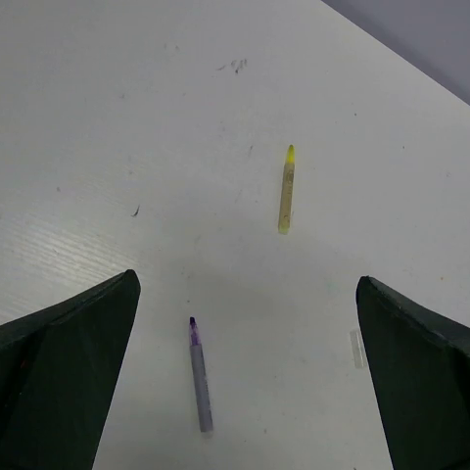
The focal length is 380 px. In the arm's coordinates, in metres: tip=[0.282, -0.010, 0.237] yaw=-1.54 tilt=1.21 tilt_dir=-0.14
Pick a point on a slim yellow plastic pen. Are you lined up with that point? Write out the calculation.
Slim yellow plastic pen: at (286, 190)
Spot straight below the gripper: (156, 321)
Gap right in the picture: about 0.128 m
Gap up in the picture: about 0.148 m
Picture right, in the arm's axes = (cos(yaw), sin(yaw)) = (cos(-1.54), sin(-1.54)) = (0.031, -1.000)
Picture up, in the arm's axes = (-sin(yaw), cos(yaw)) = (1.000, 0.031)
Move = gap right * picture right + gap up * picture up = 0.128 * (0.031, -1.000) + 0.148 * (1.000, 0.031) = (0.152, -0.123) m
New position = tip + move = (0.282, -0.010) + (0.152, -0.123) = (0.434, -0.133) m
Length of the move = sqrt(0.152^2 + (-0.123)^2) = 0.196 m
Lined up (within 0.02 m)? 0.196 >= 0.02, so no
